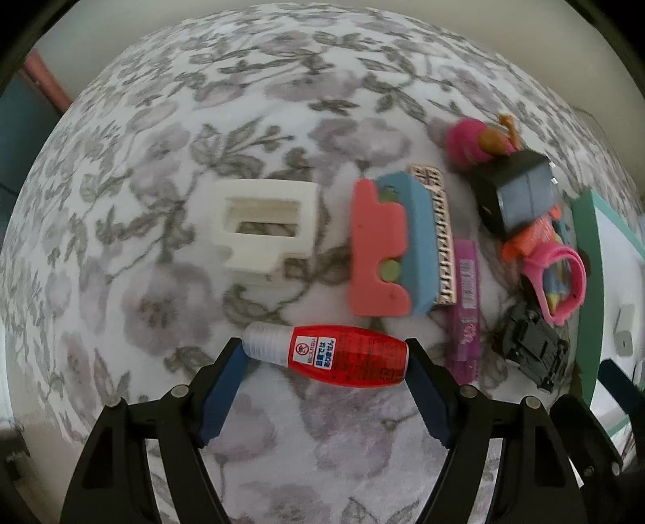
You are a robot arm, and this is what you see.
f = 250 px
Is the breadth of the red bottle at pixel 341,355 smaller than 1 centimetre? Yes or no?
no
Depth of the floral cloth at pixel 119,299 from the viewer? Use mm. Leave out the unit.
126
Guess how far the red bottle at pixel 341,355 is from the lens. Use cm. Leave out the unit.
10
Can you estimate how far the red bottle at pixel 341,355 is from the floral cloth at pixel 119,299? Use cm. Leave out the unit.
15
